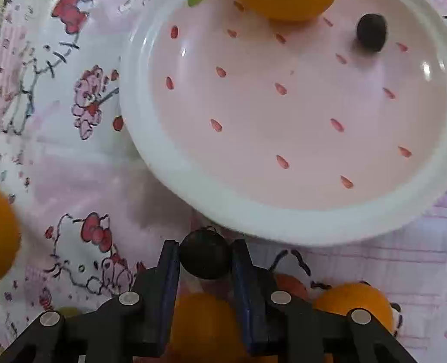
**Question:** Please report how much more distance separates the camera from the spot at pixel (123, 282) than from the small dark round fruit at (205, 254). [inches]
**Answer:** Close to 1.0 inches.

**Question:** Guess how far the spot at pixel (167, 123) is from the lens. [inches]
**Answer:** The camera is 5.2 inches from the spot at pixel (167, 123).

**Question:** For this image, determine the depth of the spot at pixel (283, 238). [inches]
**Answer:** Around 3.8 inches.

**Question:** Depth order question: does the pink strawberry plate at (296, 220) come after the spot at pixel (266, 173) going away from the camera? (Y/N)
**Answer:** N

**Question:** Please tell me the depth of the spot at pixel (416, 225) as seen from the camera. [inches]
**Answer:** It's about 4.2 inches away.

